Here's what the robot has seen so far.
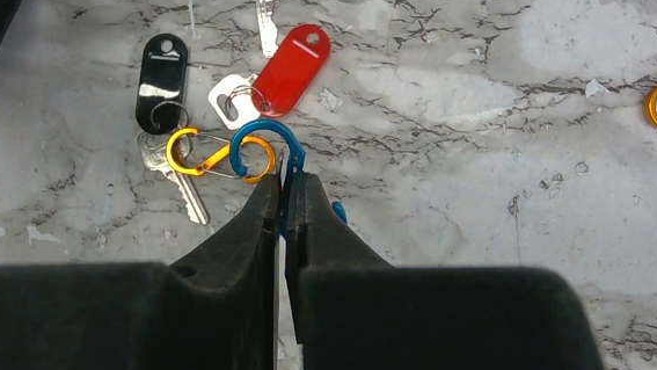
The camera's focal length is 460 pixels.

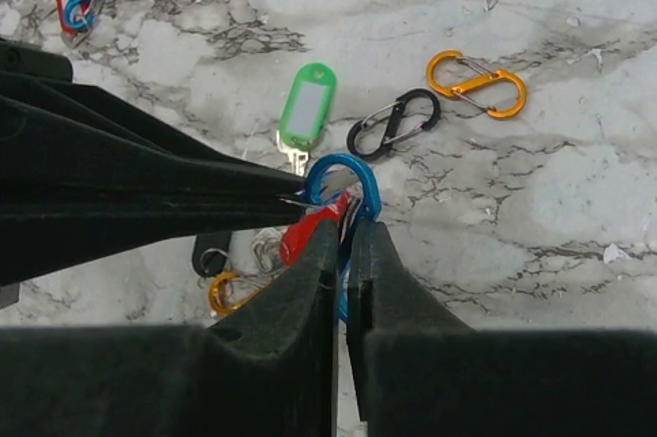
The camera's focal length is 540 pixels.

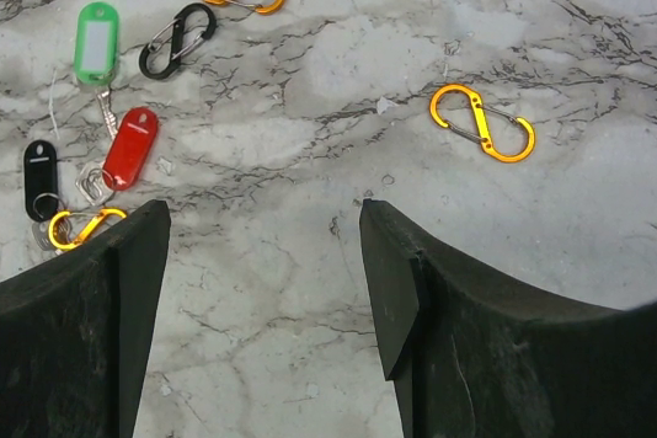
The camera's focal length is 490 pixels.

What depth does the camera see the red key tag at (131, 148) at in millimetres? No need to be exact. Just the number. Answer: 269
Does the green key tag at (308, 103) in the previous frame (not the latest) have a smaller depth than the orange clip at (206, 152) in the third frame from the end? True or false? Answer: false
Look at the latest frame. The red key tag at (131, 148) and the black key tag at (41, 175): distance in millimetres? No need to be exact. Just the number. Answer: 63
